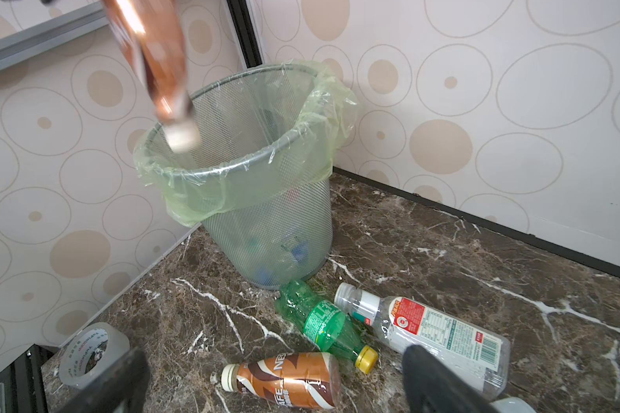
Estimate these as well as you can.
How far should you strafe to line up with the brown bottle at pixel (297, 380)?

About 2.8 centimeters right.

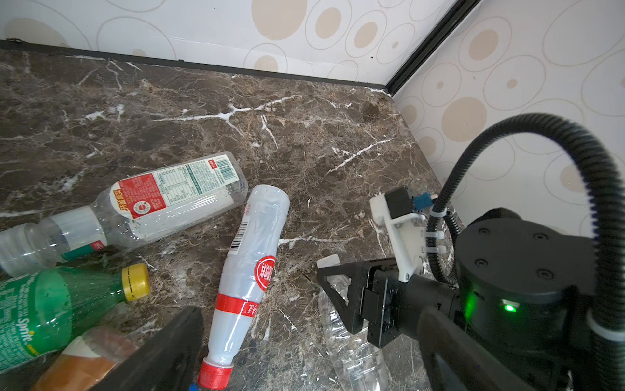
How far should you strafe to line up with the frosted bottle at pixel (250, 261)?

About 6.5 centimeters left.

